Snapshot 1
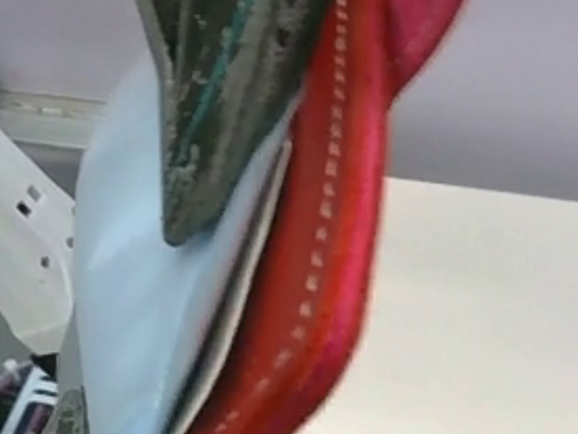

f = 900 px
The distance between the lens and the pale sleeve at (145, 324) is 103mm.
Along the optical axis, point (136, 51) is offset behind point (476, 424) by 168mm.
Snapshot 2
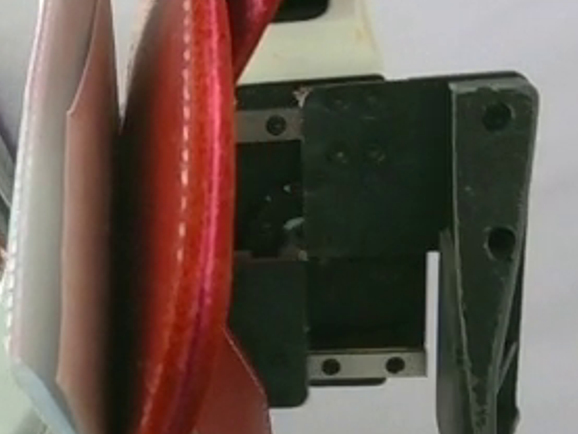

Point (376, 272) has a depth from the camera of 282mm.
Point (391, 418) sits 754mm from the camera.
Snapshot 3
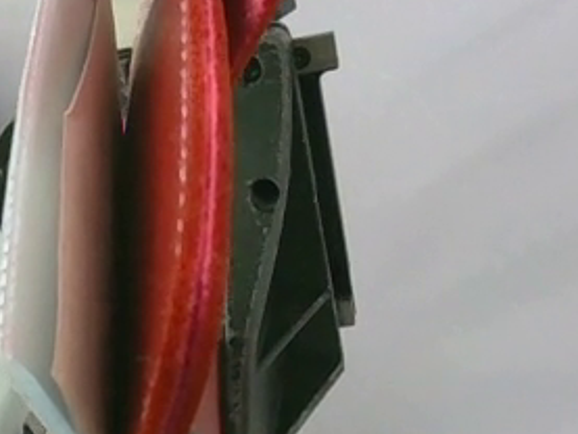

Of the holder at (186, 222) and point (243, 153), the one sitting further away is point (243, 153).
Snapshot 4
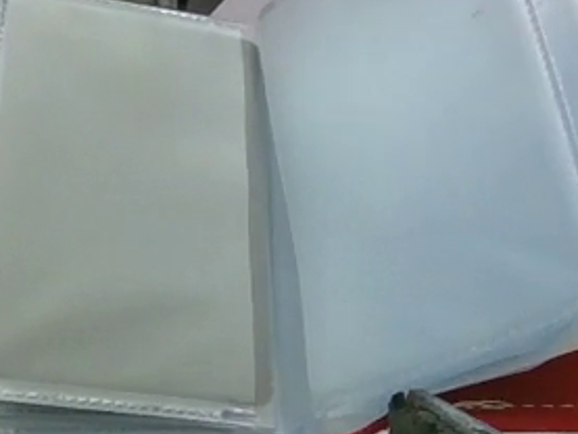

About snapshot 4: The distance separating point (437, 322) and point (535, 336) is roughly 15mm.
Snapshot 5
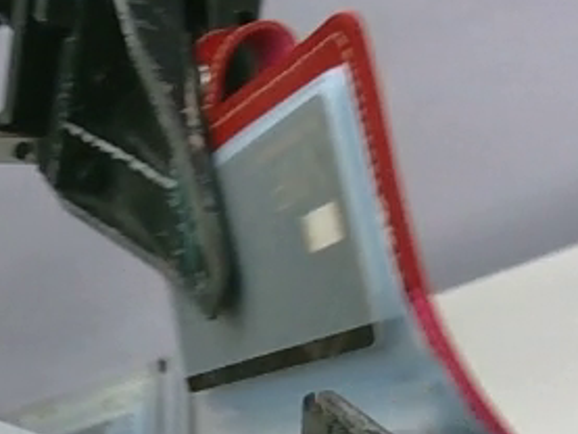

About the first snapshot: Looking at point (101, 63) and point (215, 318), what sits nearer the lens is point (215, 318).
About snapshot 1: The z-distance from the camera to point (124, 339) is 105mm.
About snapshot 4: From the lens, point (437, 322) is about 155mm away.
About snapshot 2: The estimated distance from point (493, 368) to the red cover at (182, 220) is 157mm.
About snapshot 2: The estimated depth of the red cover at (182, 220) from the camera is 87mm.
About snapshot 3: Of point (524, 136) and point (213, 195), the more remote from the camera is point (524, 136).
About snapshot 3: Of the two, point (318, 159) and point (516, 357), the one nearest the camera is point (318, 159).
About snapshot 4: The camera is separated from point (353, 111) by 176mm.
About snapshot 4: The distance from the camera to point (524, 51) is 162mm.
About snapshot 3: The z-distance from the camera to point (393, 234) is 703mm.
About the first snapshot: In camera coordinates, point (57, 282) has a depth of 421mm.
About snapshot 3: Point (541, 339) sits 706mm from the camera.
